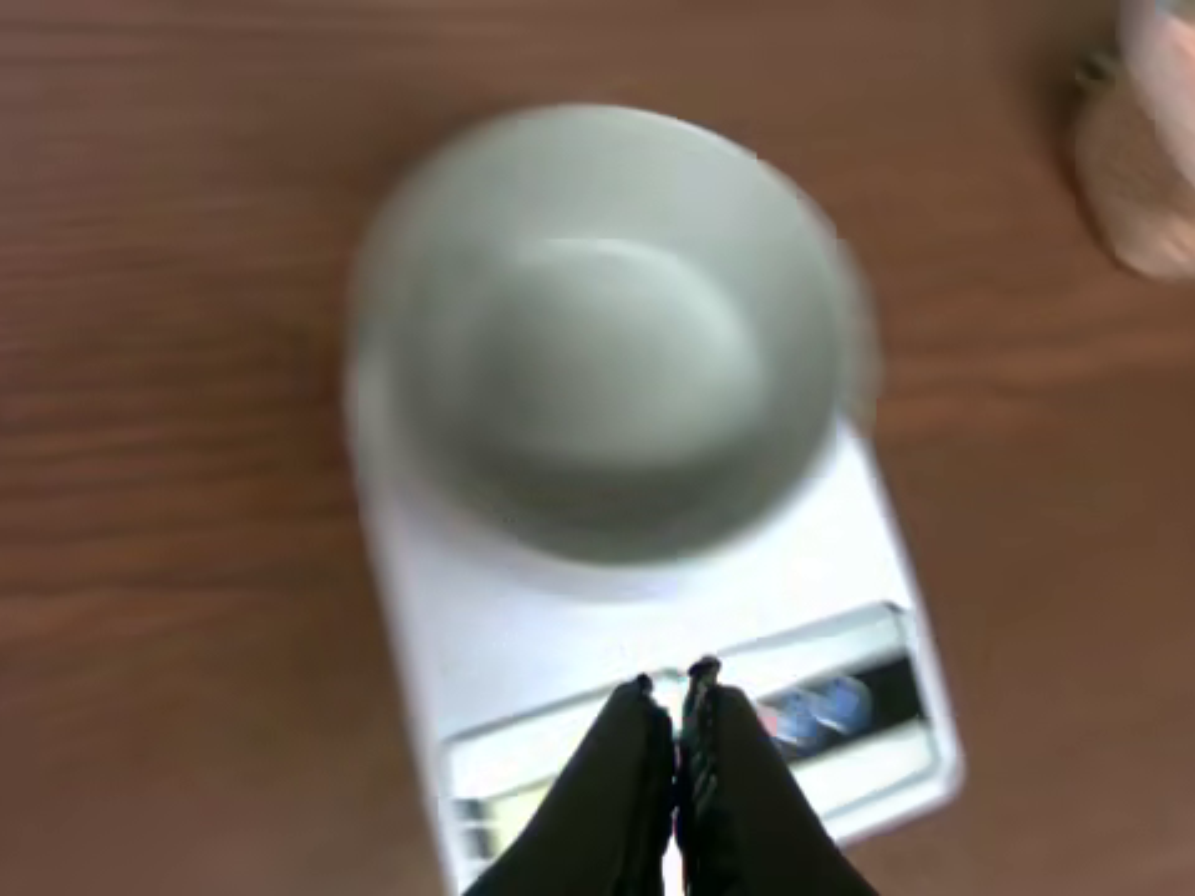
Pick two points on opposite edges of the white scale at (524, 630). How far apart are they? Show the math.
True span ≈ 15.7 cm
Opposite edges: (388, 627), (905, 561)
Span in the image = sqrt((905 - 388)^2 + (627 - 561)^2) = 521 px
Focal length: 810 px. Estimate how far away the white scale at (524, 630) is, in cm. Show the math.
Depth = focal length * true span / span in the image = 810 * 15.7 / 521 = 24.4 cm
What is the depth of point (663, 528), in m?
0.218
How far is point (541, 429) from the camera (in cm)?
22.8
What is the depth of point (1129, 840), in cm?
27.5
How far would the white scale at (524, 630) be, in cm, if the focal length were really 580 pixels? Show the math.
Depth = focal length * true span / span in the image = 580 * 15.7 / 521 = 17.5 cm
